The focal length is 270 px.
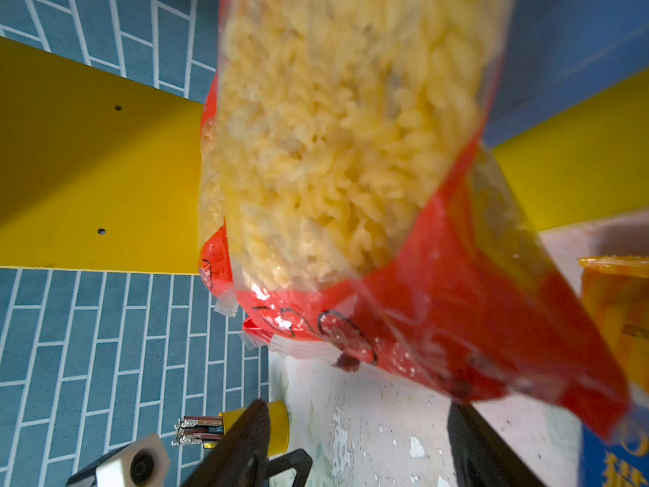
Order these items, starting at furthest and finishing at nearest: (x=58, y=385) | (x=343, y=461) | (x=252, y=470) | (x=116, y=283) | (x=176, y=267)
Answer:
(x=116, y=283), (x=58, y=385), (x=343, y=461), (x=176, y=267), (x=252, y=470)

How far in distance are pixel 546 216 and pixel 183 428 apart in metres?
0.57

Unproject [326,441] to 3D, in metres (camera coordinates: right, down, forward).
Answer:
(0.005, 0.276, 0.400)

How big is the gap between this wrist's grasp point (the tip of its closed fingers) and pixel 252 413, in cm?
3.2

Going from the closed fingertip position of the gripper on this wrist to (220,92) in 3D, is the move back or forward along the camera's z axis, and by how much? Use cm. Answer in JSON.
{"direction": "forward", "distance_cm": 3.3}

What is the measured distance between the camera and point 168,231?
32.3cm

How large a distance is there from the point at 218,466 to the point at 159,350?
682mm

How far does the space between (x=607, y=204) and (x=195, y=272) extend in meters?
0.36

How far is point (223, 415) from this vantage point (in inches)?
20.31

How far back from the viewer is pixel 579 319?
5.2 centimetres

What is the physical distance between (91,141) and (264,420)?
13.40 inches

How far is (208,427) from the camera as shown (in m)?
0.48

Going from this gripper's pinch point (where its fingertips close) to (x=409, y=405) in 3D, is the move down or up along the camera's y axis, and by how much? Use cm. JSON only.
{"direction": "down", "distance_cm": 10.0}

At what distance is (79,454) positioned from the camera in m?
0.54

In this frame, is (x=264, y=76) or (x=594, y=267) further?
(x=594, y=267)

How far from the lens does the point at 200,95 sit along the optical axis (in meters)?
0.49

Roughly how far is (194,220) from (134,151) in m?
0.09

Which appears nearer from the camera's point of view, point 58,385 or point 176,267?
point 176,267

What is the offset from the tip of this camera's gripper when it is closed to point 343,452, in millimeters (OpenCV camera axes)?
(18, 209, 266)

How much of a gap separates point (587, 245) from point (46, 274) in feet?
2.72

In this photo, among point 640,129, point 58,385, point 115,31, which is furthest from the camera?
point 58,385

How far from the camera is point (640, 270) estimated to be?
4.63 inches

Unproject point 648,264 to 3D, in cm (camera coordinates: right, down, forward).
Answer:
(15.7, 0.9, 11.5)

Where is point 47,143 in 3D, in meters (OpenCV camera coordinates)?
(-0.258, -0.088, 0.292)

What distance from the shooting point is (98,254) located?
29.3 cm

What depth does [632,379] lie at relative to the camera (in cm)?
10.4

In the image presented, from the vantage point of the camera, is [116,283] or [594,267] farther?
[116,283]
